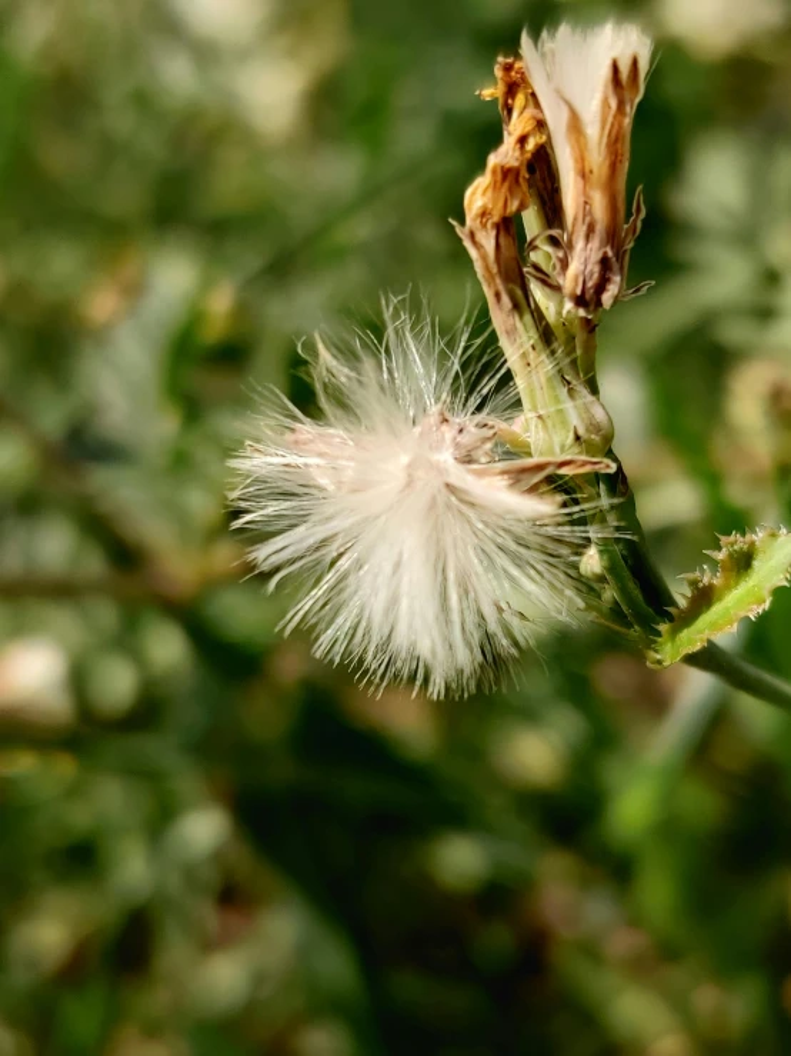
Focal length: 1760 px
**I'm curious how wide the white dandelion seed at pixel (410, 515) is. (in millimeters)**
19 mm

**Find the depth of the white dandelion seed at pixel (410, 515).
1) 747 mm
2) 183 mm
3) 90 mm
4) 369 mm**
3

